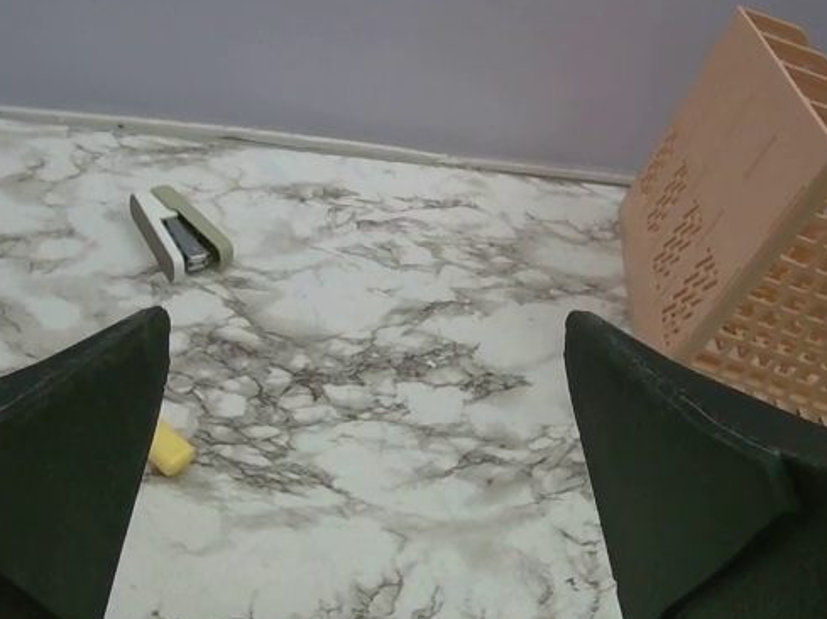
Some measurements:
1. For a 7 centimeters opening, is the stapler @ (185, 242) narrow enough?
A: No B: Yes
B
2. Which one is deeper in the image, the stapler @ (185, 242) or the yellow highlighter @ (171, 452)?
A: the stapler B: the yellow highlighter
A
